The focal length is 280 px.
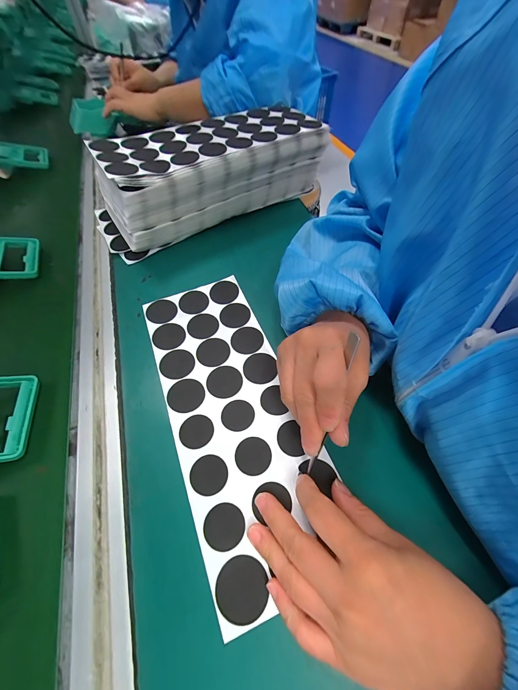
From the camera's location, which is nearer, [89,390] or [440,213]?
[440,213]

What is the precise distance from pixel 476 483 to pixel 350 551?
87 millimetres

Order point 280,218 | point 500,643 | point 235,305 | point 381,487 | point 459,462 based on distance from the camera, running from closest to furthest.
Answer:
point 500,643
point 459,462
point 381,487
point 235,305
point 280,218

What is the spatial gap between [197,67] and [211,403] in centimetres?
72.9

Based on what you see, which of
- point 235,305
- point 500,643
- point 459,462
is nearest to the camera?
point 500,643

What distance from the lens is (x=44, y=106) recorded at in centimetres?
71.7

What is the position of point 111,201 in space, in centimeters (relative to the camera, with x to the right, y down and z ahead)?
(-18.6, -18.2, 35.6)

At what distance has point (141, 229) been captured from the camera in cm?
34.5

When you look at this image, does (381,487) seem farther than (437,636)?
Yes

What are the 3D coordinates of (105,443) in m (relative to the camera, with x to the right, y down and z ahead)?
(-0.132, 0.084, 0.242)

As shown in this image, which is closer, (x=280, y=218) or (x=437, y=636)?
(x=437, y=636)

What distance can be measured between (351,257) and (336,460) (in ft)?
0.63

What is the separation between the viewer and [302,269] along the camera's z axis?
0.26 metres

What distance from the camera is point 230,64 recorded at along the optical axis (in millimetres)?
477

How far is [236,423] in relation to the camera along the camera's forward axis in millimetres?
246

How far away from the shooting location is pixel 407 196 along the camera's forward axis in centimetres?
20.3

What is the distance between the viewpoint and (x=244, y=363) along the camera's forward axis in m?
0.28

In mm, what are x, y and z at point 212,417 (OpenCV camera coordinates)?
(-41, 65, 250)

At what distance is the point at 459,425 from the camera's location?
17.0 centimetres

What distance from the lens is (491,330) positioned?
147 millimetres

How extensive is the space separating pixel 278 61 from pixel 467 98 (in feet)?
1.43

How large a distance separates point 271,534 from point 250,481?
41 mm

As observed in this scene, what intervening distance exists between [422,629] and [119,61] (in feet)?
3.02
